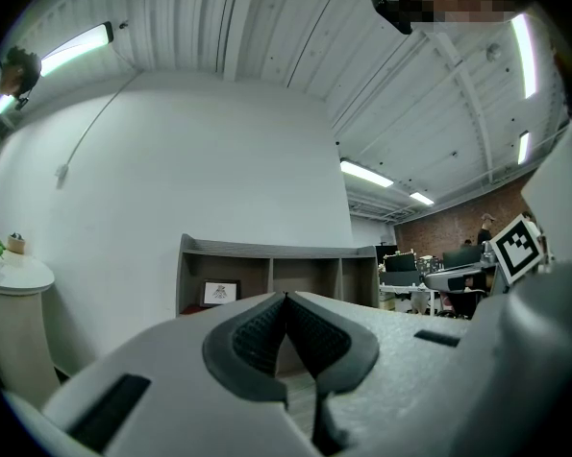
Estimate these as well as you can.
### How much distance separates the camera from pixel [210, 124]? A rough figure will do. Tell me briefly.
From the viewpoint of this photo, pixel [210, 124] is 69 cm away.

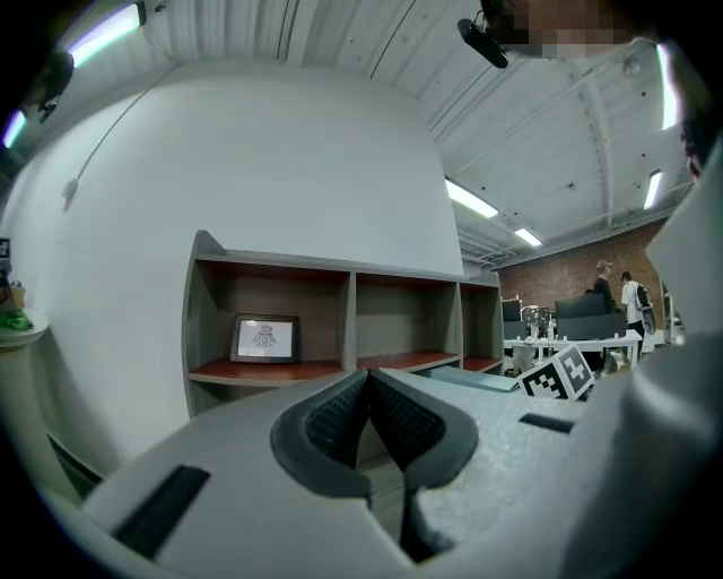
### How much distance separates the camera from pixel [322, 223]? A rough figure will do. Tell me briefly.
From the viewpoint of this photo, pixel [322, 223] is 47 cm away.

